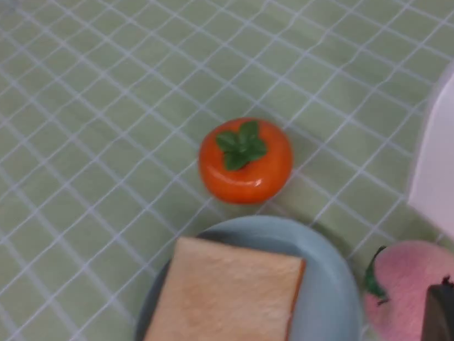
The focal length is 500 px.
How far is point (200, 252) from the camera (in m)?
0.434
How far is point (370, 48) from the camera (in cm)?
57.0
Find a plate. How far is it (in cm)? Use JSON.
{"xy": [328, 319], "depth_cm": 41.6}
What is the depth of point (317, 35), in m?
0.600
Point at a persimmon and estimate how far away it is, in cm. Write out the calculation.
Position in the image: (244, 148)
Endpoints: (198, 160), (291, 160)
Size in pixels = 291 - 198 = 93 px
True size ≈ 8.7 cm
Distance from the camera = focal length * true size / size in pixels = 500 * 8.7 / 93 = 46.8 cm
